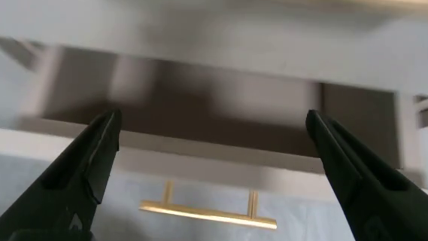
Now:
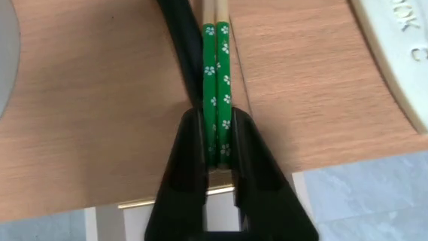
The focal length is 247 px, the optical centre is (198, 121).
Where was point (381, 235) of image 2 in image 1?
out of view
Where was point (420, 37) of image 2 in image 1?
out of view
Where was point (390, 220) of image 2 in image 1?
out of view
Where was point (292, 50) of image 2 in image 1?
out of view
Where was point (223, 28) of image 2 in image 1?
out of view
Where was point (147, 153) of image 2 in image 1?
out of view
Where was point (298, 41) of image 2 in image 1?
out of view
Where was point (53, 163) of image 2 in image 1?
out of view
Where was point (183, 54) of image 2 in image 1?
out of view
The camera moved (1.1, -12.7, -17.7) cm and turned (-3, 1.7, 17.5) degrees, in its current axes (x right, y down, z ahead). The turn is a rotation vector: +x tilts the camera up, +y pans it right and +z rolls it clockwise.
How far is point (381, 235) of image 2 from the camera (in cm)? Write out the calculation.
Same point in image 1: out of view, so can't triangulate
Estimated depth: about 78.3 cm
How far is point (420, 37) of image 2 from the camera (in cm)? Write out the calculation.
Same point in image 1: out of view, so can't triangulate
Estimated depth: about 13.9 cm
